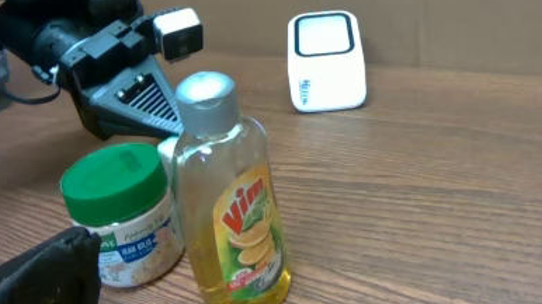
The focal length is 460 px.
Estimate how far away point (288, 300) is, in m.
0.306
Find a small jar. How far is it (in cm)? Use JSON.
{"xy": [114, 187], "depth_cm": 29.7}
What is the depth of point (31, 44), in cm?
38.4
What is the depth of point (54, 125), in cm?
56.6
